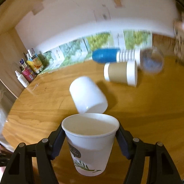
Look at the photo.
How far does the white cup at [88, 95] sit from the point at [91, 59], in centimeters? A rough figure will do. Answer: 28 cm
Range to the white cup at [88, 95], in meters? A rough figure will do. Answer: 0.17 m
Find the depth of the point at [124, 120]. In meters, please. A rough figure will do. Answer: 0.17 m
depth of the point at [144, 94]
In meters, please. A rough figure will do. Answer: 0.19 m
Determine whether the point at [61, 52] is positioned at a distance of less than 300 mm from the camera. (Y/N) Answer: N
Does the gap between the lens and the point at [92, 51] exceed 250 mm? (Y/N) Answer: Y
